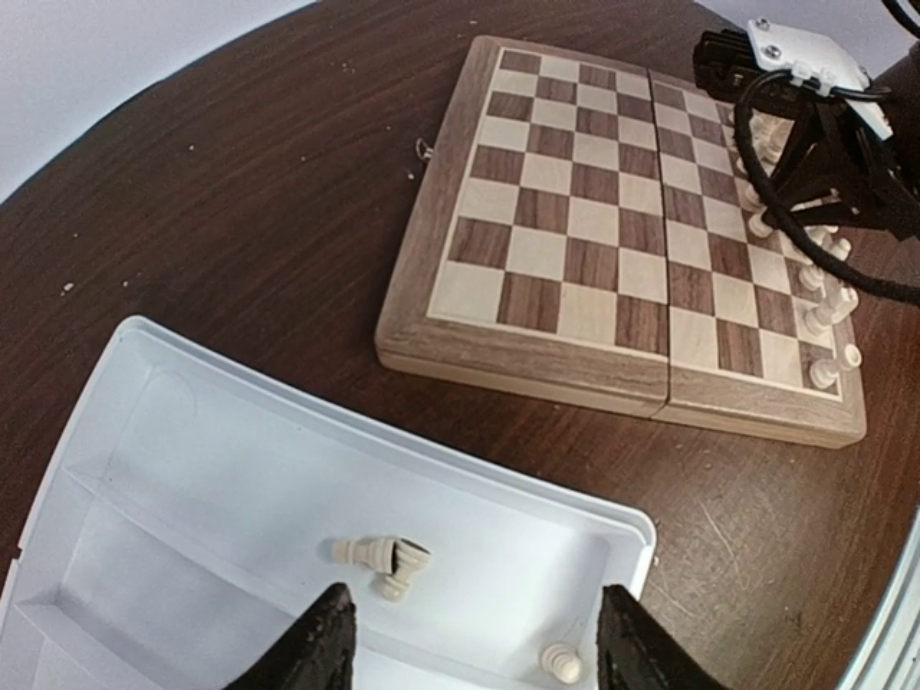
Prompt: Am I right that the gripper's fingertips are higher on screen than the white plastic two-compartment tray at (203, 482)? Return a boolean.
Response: False.

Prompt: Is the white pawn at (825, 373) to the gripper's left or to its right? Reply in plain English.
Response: To line up with the white pawn at (825, 373), the gripper must shift right.

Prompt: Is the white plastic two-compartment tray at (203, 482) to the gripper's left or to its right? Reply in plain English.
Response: To line up with the white plastic two-compartment tray at (203, 482), the gripper must shift left.

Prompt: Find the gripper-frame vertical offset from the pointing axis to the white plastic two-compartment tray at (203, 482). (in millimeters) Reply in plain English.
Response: The up/down offset of the white plastic two-compartment tray at (203, 482) from the tool axis, in the end effector's frame, is 55 millimeters down.

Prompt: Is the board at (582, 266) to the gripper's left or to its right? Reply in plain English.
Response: To line up with the board at (582, 266), the gripper must shift right.

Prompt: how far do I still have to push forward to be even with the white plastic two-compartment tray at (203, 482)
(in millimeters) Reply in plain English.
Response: The along-axis distance from the fingertips to the white plastic two-compartment tray at (203, 482) works out to 102 millimeters.

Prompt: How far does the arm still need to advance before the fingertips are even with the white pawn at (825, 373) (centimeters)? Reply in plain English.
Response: Counting only the direction the gripper points, the white pawn at (825, 373) is ahead of the jaw tips by 13.8 centimeters.

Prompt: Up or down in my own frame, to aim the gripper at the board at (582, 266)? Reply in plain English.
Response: In the end effector's frame, pointing straight at the board at (582, 266) requires the gripper to move up.

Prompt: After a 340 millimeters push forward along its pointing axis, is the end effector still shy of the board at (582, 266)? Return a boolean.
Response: False

